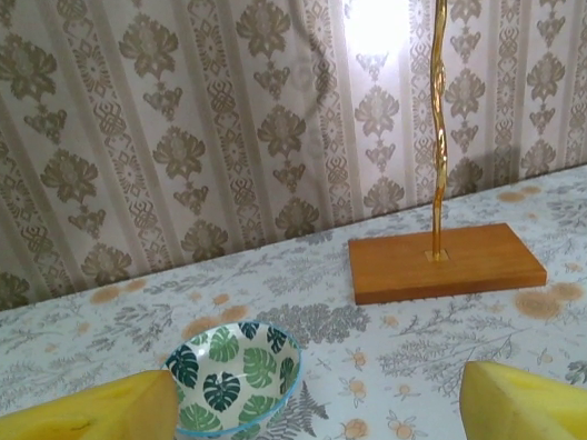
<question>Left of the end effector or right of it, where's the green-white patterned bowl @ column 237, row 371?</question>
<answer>Left</answer>
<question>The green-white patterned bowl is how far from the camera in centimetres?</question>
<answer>40.7 cm</answer>
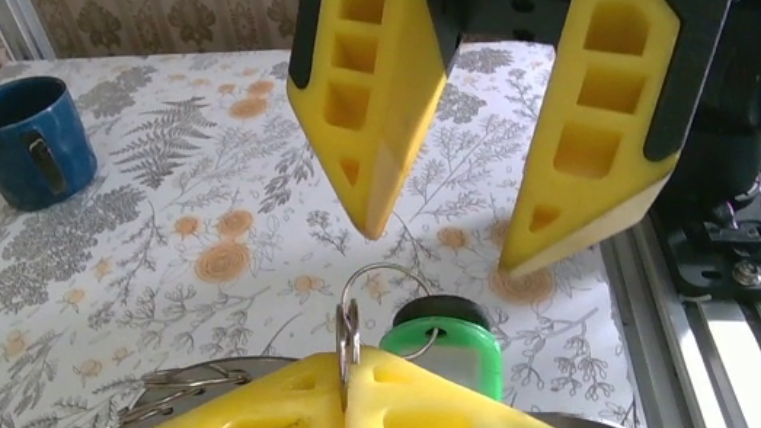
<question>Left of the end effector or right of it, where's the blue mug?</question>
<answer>Left</answer>
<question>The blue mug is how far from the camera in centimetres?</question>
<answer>43.1 cm</answer>
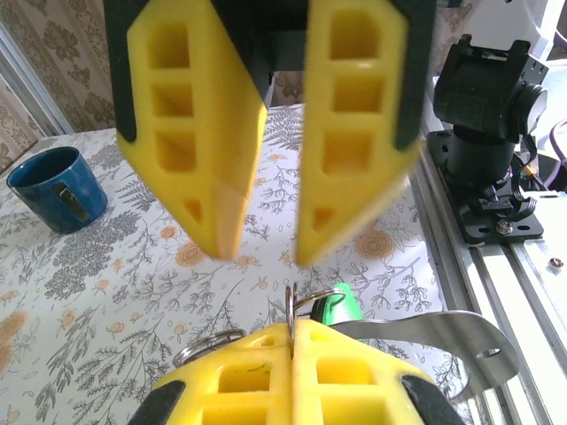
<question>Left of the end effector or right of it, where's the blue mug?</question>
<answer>Left</answer>
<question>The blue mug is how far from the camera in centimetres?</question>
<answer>40.9 cm</answer>
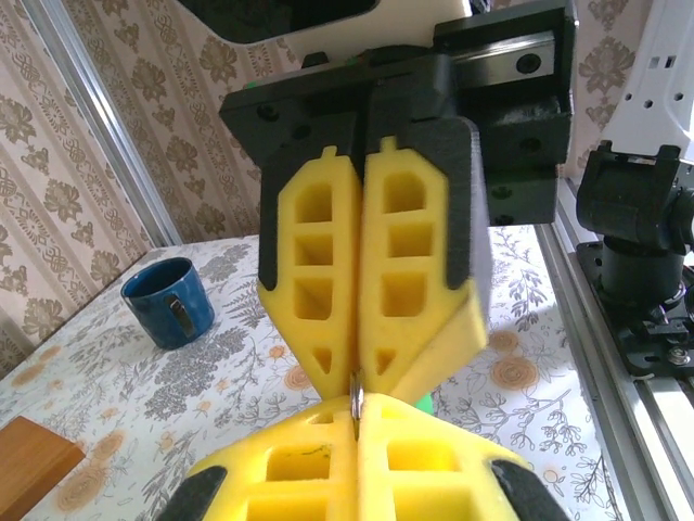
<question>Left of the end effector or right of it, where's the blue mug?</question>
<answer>Left</answer>
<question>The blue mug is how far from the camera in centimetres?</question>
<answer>48.2 cm</answer>
